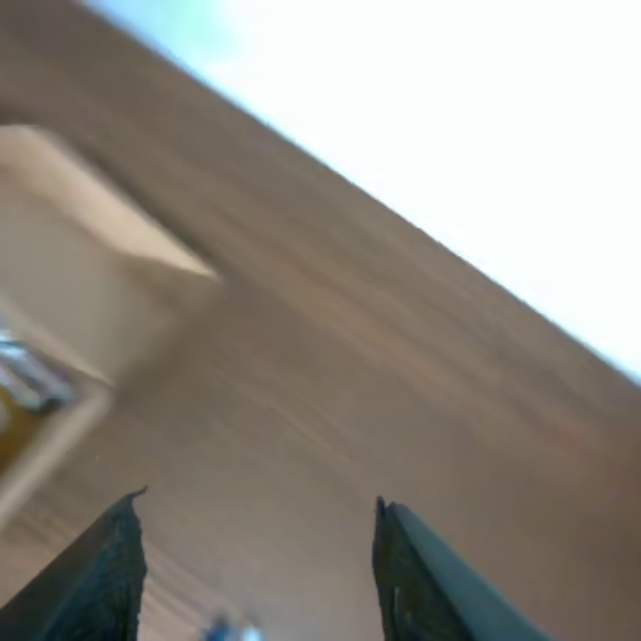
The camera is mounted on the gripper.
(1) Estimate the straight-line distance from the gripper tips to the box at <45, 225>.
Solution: 45 centimetres.
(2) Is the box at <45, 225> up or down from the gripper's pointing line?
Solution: Down.
